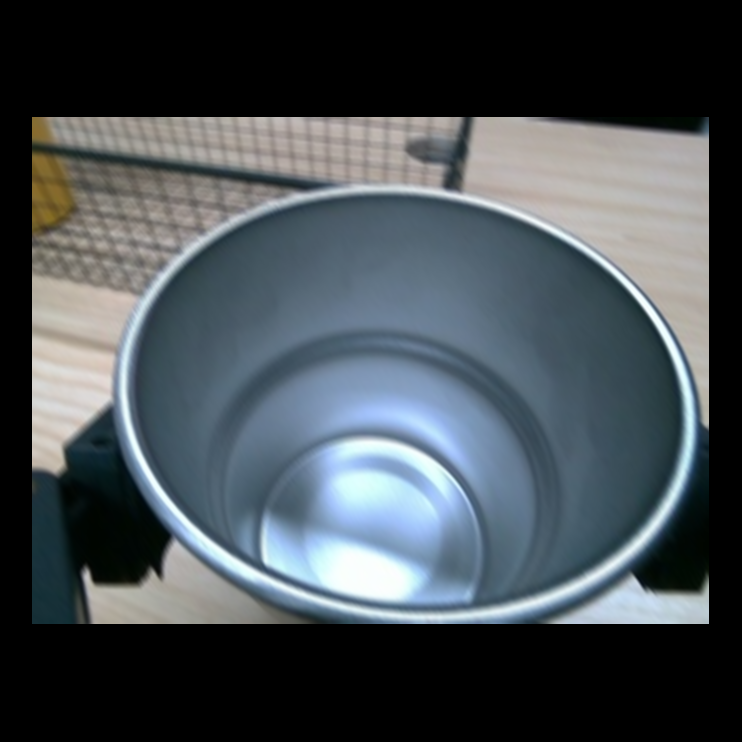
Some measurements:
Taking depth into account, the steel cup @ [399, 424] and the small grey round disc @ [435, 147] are 12 in apart.
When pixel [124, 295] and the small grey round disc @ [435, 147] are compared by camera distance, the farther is the small grey round disc @ [435, 147].
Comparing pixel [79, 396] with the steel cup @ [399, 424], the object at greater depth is pixel [79, 396].
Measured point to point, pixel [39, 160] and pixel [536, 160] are 13 in apart.
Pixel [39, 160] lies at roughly 10 in from the camera.
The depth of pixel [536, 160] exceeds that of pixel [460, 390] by 10 in.
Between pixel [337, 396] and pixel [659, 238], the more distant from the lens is pixel [659, 238].
